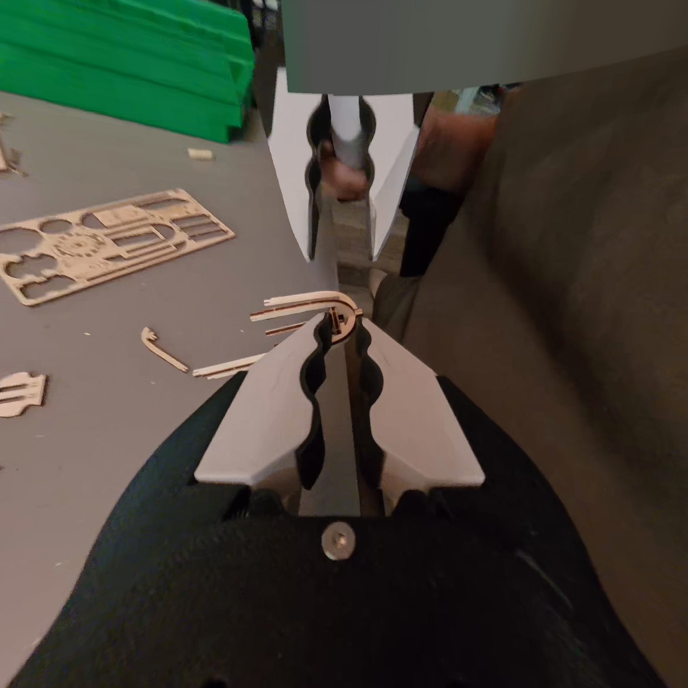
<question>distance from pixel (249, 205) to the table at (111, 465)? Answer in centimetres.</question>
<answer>28.2 centimetres</answer>
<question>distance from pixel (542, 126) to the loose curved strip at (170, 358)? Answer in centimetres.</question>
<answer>28.9 centimetres</answer>
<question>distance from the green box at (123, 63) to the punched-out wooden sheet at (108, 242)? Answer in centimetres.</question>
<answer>24.4 centimetres</answer>
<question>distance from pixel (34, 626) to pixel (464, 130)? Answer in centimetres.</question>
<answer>43.5 centimetres</answer>
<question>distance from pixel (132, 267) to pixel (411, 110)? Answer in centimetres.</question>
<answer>23.3 centimetres</answer>
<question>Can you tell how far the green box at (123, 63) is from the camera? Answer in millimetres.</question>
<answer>321 millimetres</answer>
